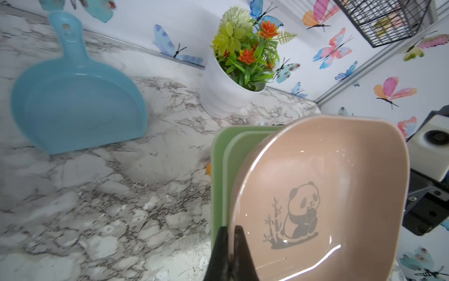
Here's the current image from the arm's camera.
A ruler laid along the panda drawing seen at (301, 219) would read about 0.050 meters.
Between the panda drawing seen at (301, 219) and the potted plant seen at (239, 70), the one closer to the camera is the panda drawing.
